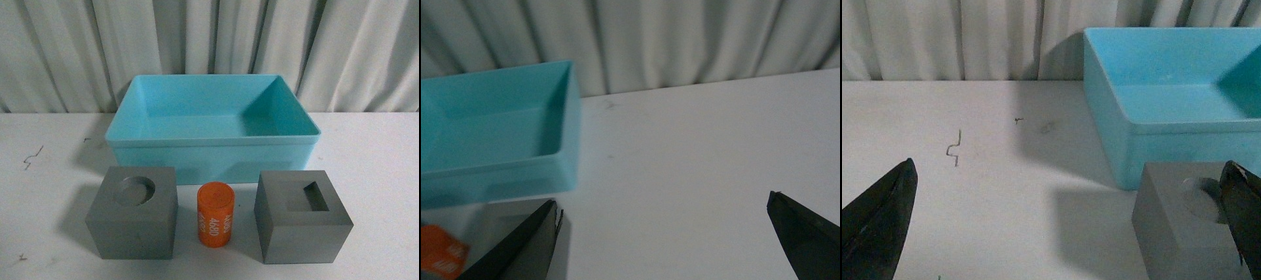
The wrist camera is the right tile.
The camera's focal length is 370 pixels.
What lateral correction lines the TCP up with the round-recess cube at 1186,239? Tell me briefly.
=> It's 10.9 cm right.
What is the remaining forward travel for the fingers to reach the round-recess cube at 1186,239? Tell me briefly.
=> Approx. 10.2 cm.
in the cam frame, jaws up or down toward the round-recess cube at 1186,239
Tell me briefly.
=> Down.
